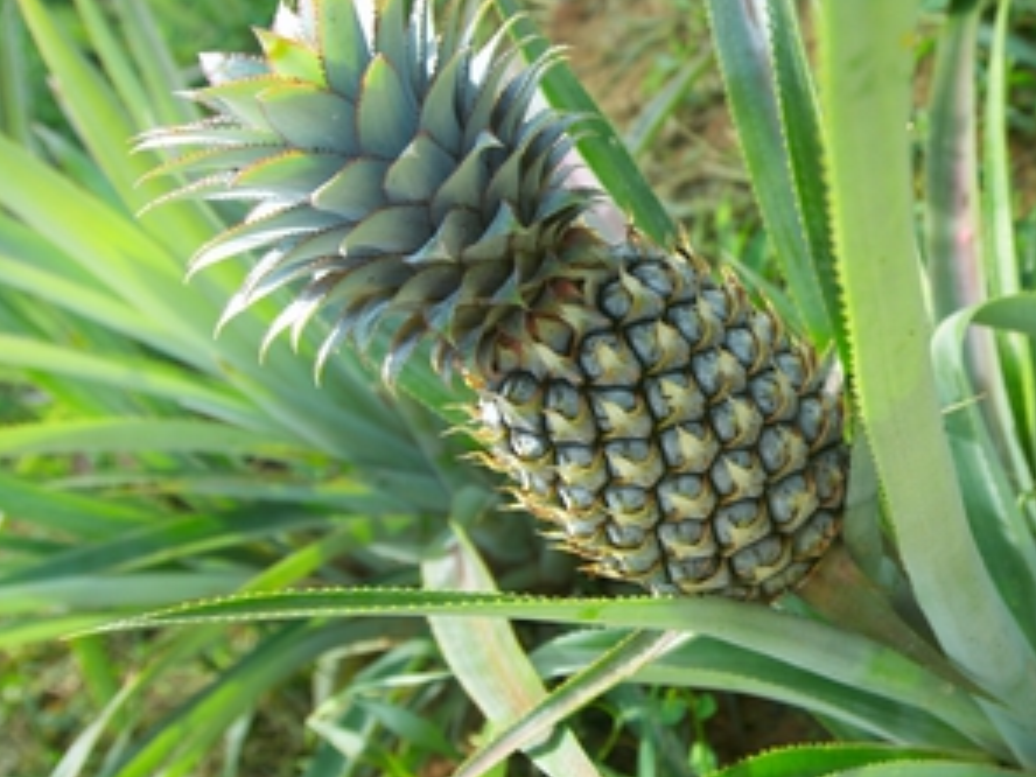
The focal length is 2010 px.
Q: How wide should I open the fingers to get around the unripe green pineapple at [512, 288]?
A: 9.0 cm.
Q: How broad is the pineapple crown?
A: 13.1 cm.
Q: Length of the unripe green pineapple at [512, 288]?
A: 25.1 cm.
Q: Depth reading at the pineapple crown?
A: 65.1 cm.
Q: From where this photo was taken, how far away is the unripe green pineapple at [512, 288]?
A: 65.0 cm.
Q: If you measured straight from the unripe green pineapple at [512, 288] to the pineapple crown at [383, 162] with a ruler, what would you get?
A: 5.9 cm.
